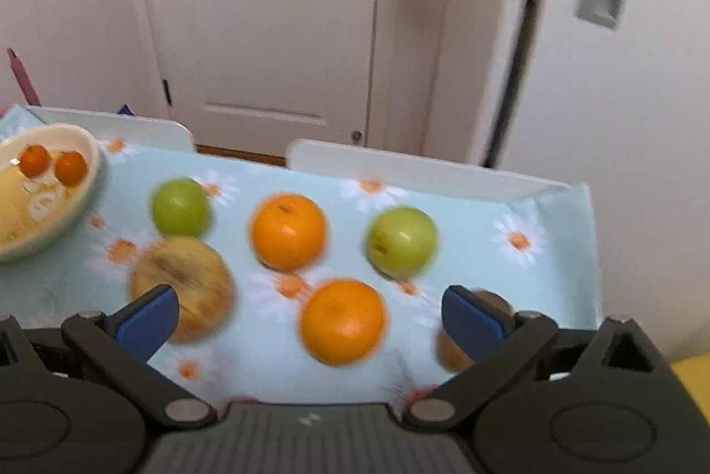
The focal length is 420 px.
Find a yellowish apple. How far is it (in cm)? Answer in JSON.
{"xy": [191, 272], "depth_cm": 25.7}
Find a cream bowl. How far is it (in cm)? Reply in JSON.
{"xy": [74, 210], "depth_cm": 34.8}
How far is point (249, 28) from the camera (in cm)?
124.8
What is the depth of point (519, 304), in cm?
29.0
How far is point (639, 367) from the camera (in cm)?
6.0
